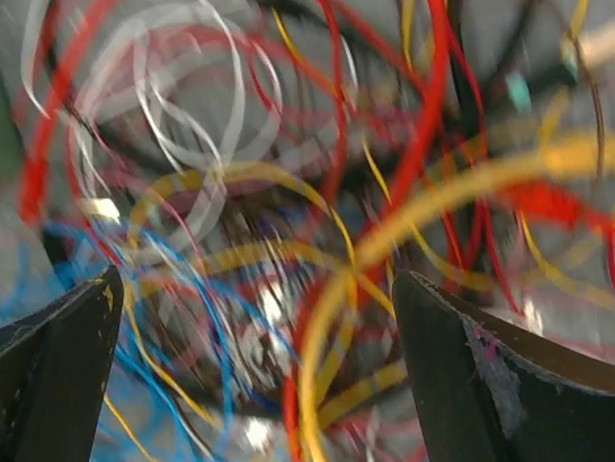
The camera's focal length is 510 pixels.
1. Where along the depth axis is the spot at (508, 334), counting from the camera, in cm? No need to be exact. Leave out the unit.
10
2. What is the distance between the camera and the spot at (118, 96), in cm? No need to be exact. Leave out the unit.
27
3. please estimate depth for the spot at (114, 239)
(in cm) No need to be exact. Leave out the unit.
25
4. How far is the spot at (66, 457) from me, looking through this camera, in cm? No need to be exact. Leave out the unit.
11
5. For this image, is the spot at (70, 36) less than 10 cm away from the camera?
No.
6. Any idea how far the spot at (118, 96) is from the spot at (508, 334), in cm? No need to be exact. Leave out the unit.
24
